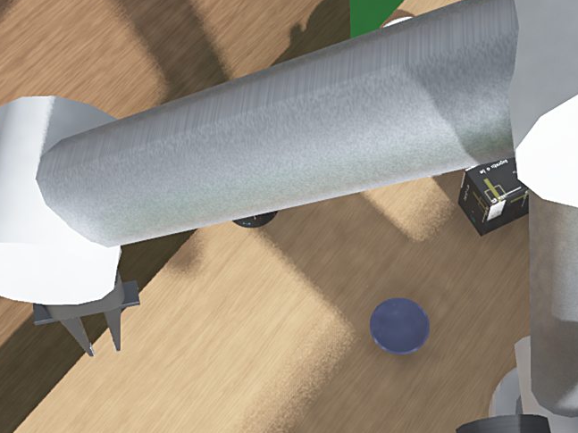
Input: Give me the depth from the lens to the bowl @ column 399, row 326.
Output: I'd estimate 102.5 cm.
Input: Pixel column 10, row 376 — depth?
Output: It's roughly 127.5 cm from the lens.
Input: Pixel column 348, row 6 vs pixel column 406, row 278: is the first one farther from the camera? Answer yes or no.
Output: yes
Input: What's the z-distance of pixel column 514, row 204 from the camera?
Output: That's 103.7 cm.
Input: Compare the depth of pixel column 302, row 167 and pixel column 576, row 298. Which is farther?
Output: Pixel column 576, row 298 sits farther back.
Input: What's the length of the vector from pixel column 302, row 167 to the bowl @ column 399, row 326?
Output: Estimated: 68.9 cm.
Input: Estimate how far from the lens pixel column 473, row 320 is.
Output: Its depth is about 102.4 cm.
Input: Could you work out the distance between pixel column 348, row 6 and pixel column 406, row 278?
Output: That's roughly 75.1 cm.
